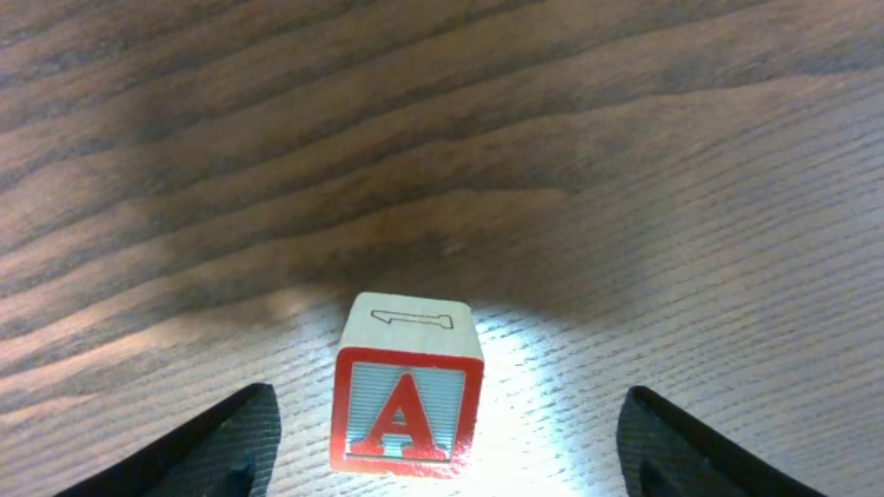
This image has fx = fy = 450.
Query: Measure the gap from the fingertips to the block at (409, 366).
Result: The fingertips are 1.4 cm from the block at (409, 366).
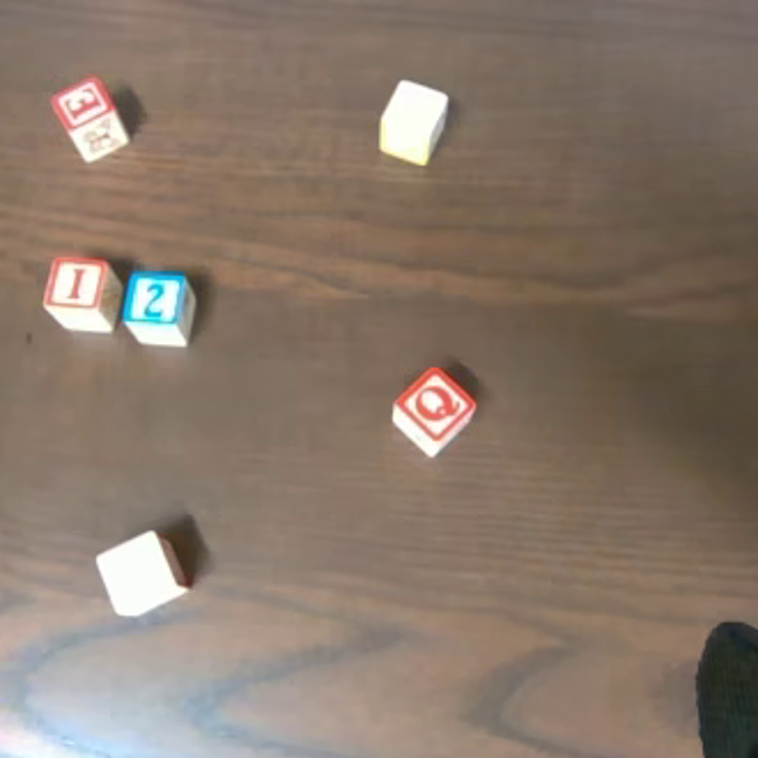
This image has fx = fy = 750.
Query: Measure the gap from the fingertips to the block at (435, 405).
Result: The fingertips are 28.6 cm from the block at (435, 405).
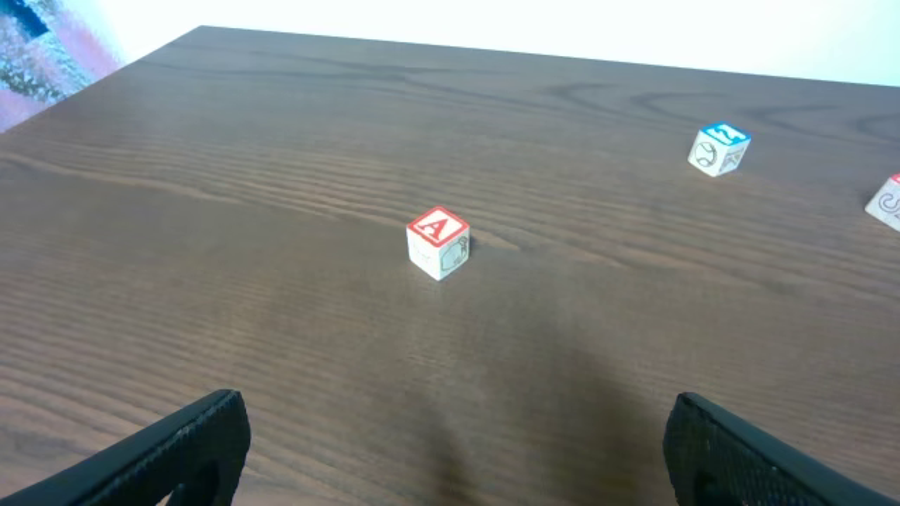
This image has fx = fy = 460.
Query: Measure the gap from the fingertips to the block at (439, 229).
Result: The fingertips are 19.9 cm from the block at (439, 229).
